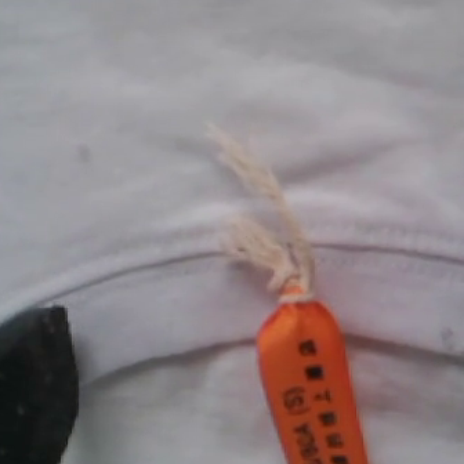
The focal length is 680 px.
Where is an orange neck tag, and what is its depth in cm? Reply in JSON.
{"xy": [301, 352], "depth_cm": 11.1}
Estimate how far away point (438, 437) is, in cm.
13.1
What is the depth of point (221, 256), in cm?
12.7
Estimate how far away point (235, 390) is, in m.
0.133
